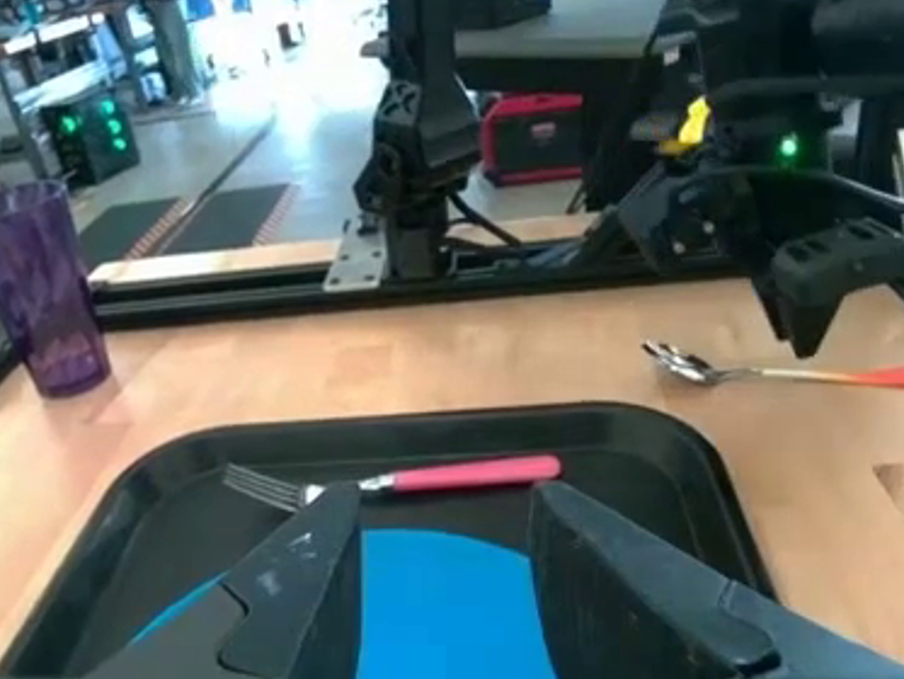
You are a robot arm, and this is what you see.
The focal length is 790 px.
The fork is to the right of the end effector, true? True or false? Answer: true
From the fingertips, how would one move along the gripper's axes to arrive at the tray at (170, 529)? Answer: 0.134 meters left, then 0.184 meters down, then 0.319 meters forward
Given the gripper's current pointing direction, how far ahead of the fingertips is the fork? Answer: ~0.319 meters
